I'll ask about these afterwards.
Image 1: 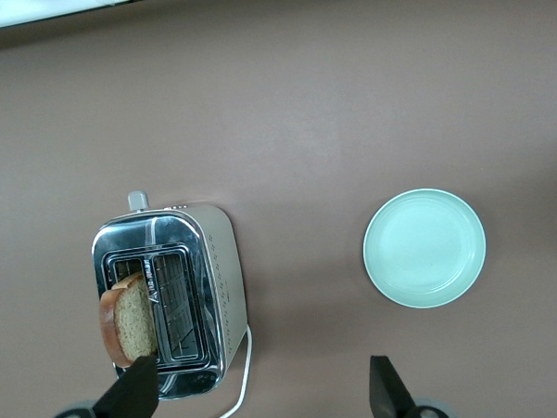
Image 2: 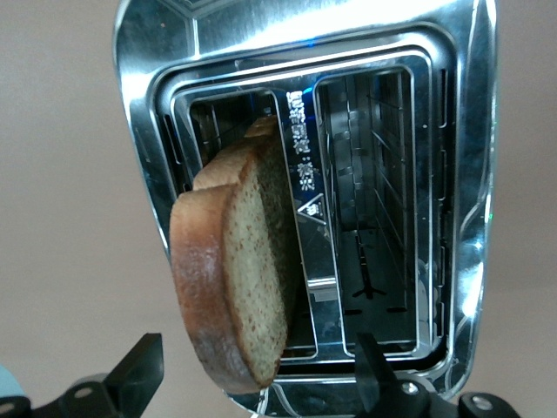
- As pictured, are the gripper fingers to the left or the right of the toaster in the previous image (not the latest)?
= right
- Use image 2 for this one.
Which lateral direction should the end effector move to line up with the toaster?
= right
